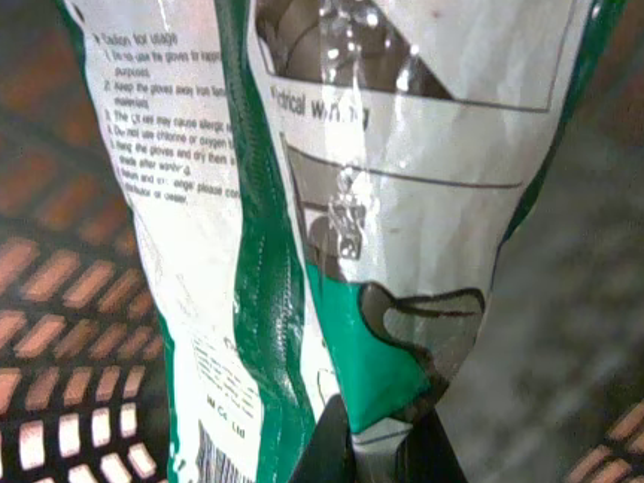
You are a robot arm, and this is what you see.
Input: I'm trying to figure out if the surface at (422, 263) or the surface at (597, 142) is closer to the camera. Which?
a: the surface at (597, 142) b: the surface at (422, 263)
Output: b: the surface at (422, 263)
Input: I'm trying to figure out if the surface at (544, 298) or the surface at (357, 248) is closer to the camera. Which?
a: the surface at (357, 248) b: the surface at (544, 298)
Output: a: the surface at (357, 248)
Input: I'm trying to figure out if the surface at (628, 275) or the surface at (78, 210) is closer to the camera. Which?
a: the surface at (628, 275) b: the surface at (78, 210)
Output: b: the surface at (78, 210)
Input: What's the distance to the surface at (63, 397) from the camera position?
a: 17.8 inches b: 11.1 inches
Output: b: 11.1 inches
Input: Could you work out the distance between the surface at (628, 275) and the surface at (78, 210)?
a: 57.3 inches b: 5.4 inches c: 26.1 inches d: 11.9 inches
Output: d: 11.9 inches
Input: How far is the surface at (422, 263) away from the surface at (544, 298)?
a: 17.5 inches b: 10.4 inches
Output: b: 10.4 inches
